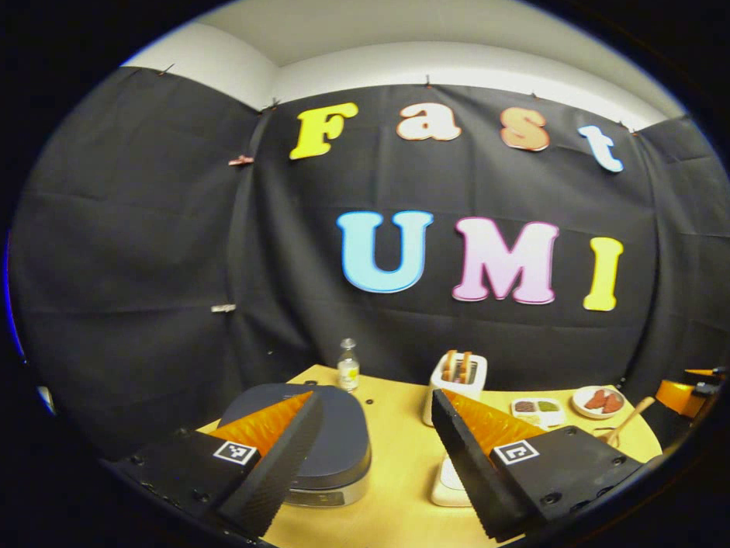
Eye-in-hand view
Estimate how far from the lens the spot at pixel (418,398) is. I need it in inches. I'd say 25.6 in.
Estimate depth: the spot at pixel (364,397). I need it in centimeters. Maybe 67.0 cm.
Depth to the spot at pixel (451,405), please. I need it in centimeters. Somewhere near 10.7 cm.
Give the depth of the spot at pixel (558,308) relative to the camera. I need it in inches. Depth: 24.9 in.
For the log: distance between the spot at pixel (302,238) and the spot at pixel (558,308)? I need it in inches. Best guess: 39.0 in.
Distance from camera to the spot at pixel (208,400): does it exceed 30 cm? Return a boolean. true
